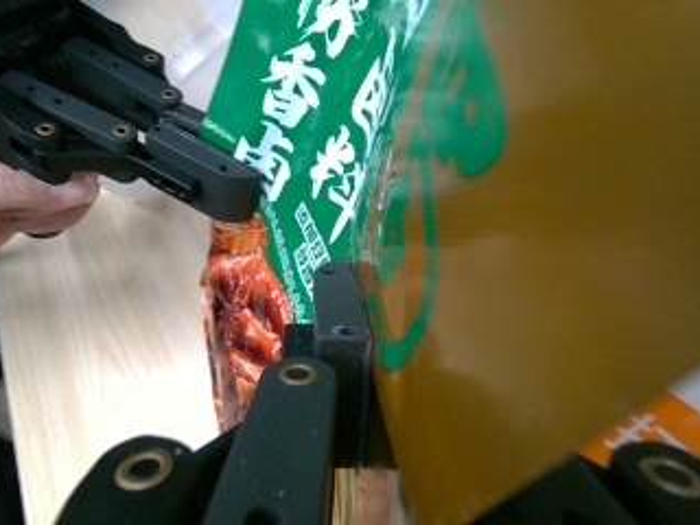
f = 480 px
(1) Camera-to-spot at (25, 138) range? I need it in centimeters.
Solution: 13.8 centimeters
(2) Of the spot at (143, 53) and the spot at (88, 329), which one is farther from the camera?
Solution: the spot at (88, 329)
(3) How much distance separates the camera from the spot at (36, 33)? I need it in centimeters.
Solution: 16.5 centimeters
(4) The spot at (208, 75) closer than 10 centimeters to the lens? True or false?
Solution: false
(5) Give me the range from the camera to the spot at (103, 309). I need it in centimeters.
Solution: 27.1 centimeters
